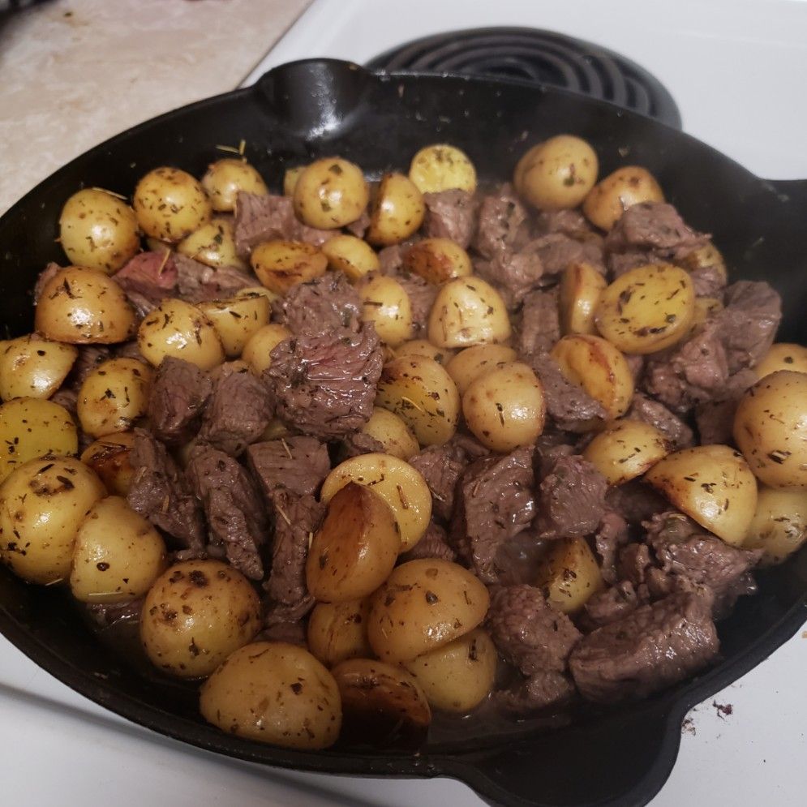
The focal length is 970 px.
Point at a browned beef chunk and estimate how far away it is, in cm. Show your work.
Location: (646, 650)
Endpoints: (574, 680), (710, 620)
Size in pixels = sqrt((710 - 574)^2 + (680 - 620)^2) = 149 px
Real size ≈ 4.6 cm
Depth = focal length * real size / size in pixels = 970 * 4.6 / 149 = 29.9 cm
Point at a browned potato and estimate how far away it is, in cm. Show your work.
Location: (353, 546)
Endpoints: (330, 602), (373, 492)
Size in pixels = sqrt((373 - 330)^2 + (602 - 492)^2) = 118 px
Real size ≈ 3.7 cm
Depth = focal length * real size / size in pixels = 970 * 3.7 / 118 = 30.4 cm
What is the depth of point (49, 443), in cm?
35.0
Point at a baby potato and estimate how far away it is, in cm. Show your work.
Location: (273, 697)
Endpoints: (205, 682), (340, 711)
Size in pixels = sqrt((340 - 205)^2 + (711 - 682)^2) = 138 px
Real size ≈ 4.0 cm
Depth = focal length * real size / size in pixels = 970 * 4.0 / 138 = 28.1 cm
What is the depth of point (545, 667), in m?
0.312
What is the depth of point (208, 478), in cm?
33.9
